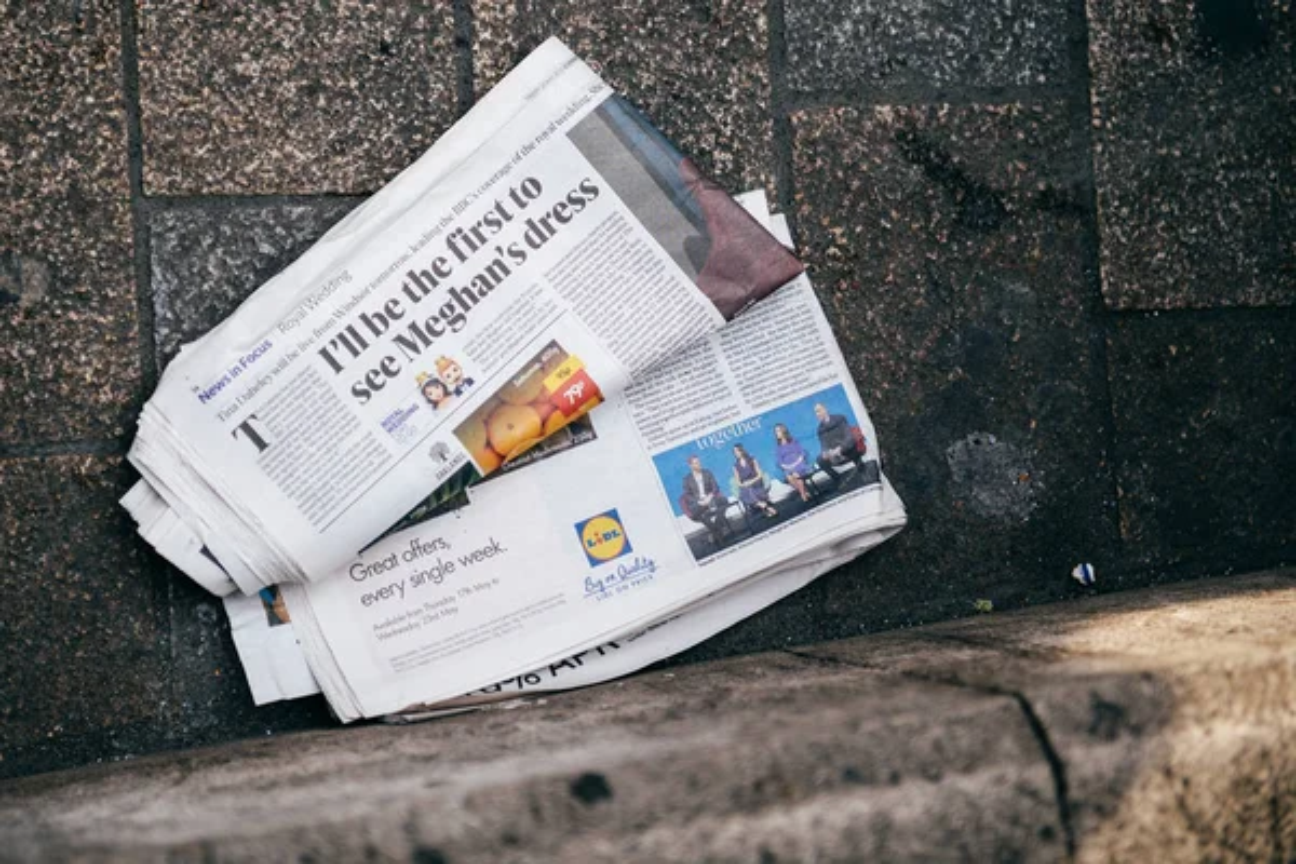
If the granite paving slab at 957,357 and the printed photograph of people at 765,471 were placed side by side, the bigger would be the granite paving slab.
The true width of the folded newspaper at 513,424 is 27.5 cm.
The granite paving slab at 957,357 and the newspaper at 448,331 sit about 27.6 cm from each other.
